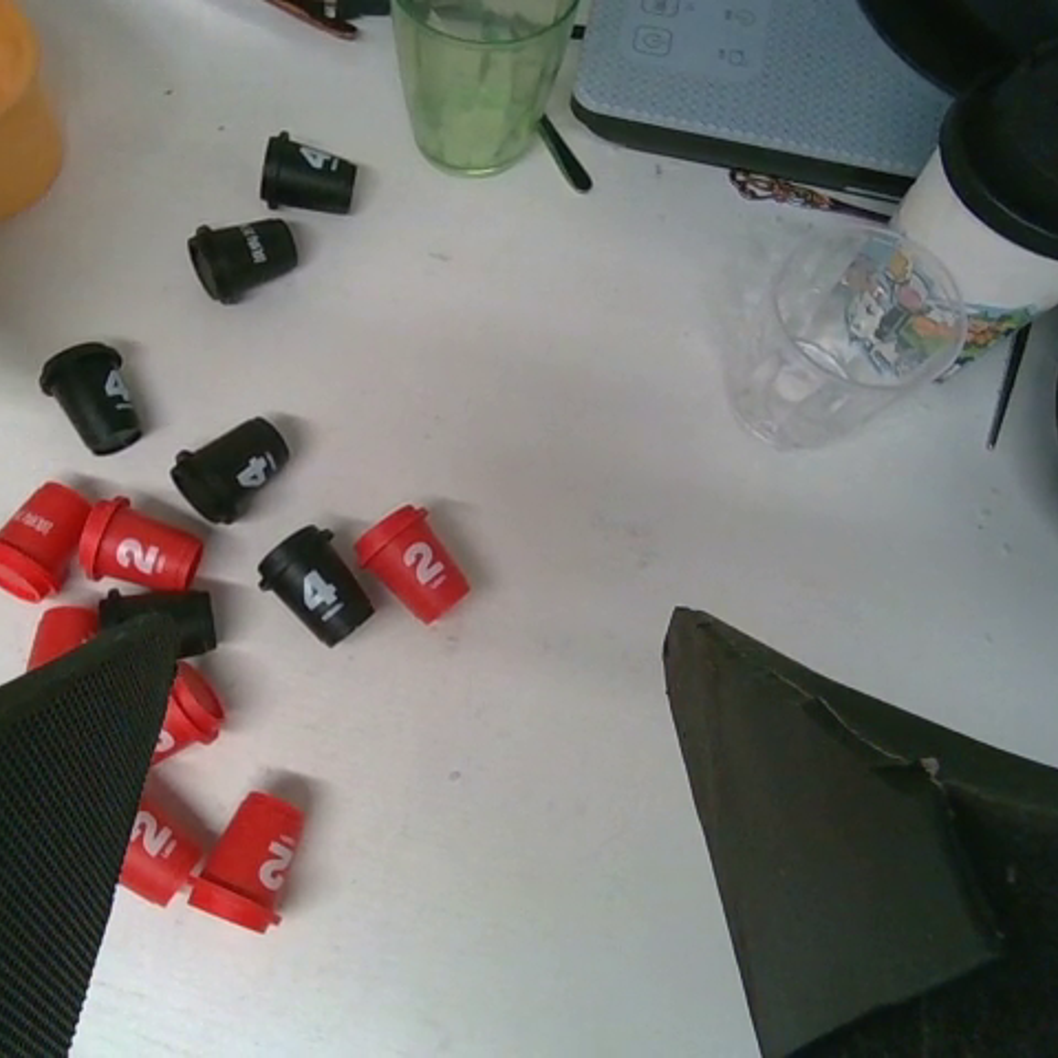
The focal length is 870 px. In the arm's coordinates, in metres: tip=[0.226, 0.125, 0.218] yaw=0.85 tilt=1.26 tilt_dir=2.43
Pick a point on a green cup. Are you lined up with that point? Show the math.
Green cup: pixel (481, 60)
Going straight down, the gripper lands at: (417, 774)
Error right in the image ~ 0.028 m
Error up in the image ~ 0.275 m
Image right, in the arm's axes = (cos(yaw), sin(yaw)) = (cos(0.85), sin(0.85)) = (0.660, 0.751)
Image up, in the arm's axes = (-sin(yaw), cos(yaw)) = (-0.751, 0.660)
Move = error right * image right + error up * image up = 0.028 * (0.660, 0.751) + 0.275 * (-0.751, 0.660) = (-0.188, 0.203) m
New position = tip + move = (0.226, 0.125) + (-0.188, 0.203) = (0.038, 0.328) m
Length of the move = sqrt((-0.188)**2 + 0.203**2) = 0.277 m
Lined up (within 0.02 m)? 0.277 >= 0.02, so no
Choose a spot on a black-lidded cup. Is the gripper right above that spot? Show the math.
Black-lidded cup: pixel (305, 571)
Going straight down, the gripper lands at: (417, 774)
Error right in the image ~ -0.042 m
Error up in the image ~ 0.072 m
Image right, in the arm's axes = (cos(yaw), sin(yaw)) = (cos(0.85), sin(0.85)) = (0.660, 0.751)
Image up, in the arm's axes = (-sin(yaw), cos(yaw)) = (-0.751, 0.660)
Move = error right * image right + error up * image up = -0.042 * (0.660, 0.751) + 0.072 * (-0.751, 0.660) = (-0.082, 0.016) m
New position = tip + move = (0.226, 0.125) + (-0.082, 0.016) = (0.144, 0.141) m
Length of the move = sqrt((-0.082)**2 + 0.016**2) = 0.084 m
Lined up (within 0.02 m)? 0.084 >= 0.02, so no
